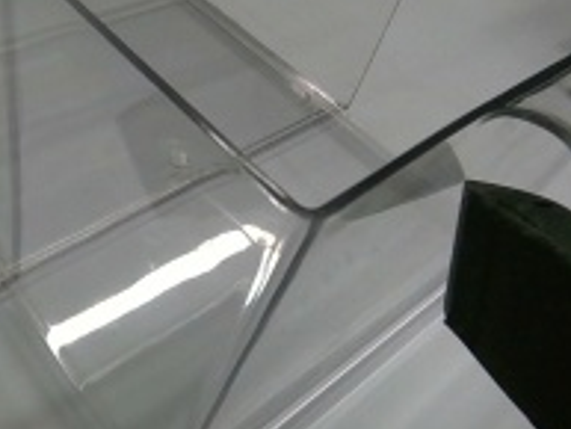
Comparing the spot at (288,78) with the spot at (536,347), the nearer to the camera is the spot at (536,347).
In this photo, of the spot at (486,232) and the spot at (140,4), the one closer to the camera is the spot at (486,232).
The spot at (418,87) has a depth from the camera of 280 mm.
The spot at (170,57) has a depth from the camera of 246 mm.
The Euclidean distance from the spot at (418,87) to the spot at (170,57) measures 104 mm.
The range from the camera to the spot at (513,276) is 91 mm.
